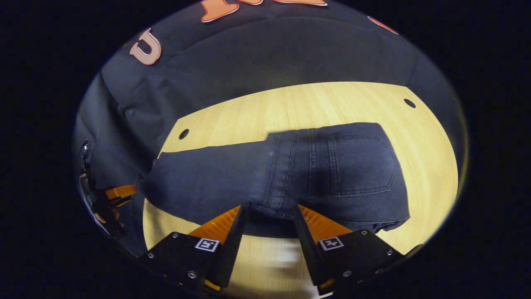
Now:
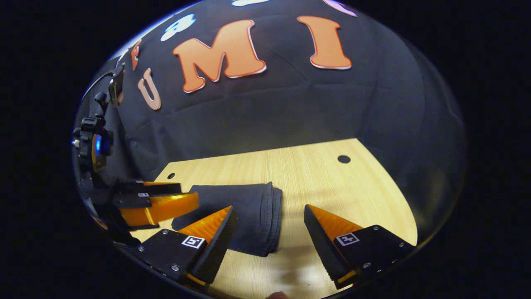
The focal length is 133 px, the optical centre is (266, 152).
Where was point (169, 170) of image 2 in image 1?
[180, 128]
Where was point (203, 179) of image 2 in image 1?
[242, 127]
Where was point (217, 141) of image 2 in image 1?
[252, 75]
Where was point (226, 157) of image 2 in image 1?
[266, 96]
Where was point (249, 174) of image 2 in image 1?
[318, 112]
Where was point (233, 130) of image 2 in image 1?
[280, 57]
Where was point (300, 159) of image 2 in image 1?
[369, 97]
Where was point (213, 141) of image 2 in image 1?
[247, 75]
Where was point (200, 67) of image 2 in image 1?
out of view
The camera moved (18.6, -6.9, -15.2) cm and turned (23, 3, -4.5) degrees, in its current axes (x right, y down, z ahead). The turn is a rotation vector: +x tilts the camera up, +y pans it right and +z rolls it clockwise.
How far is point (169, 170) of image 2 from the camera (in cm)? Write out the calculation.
Same point in image 1: (180, 128)
Lens distortion: too large to triangulate
Depth: about 66.2 cm
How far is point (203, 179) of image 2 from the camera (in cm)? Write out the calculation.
Same point in image 1: (242, 127)
Lens distortion: too large to triangulate
Depth: about 52.6 cm
